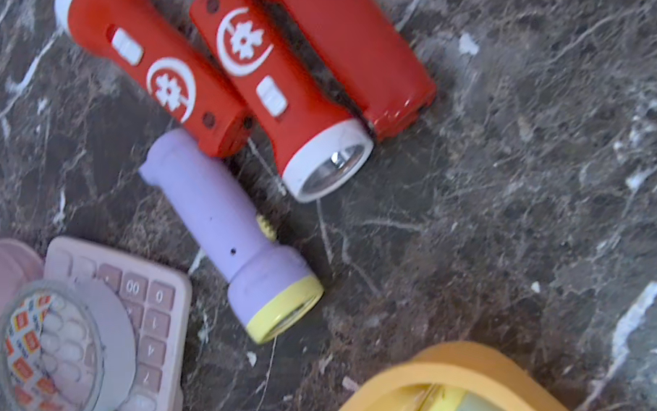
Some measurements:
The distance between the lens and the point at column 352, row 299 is 266 millimetres.
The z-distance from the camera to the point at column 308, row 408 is 280 millimetres.
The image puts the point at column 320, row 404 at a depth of 276 millimetres.
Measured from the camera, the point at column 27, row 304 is 331 millimetres away.
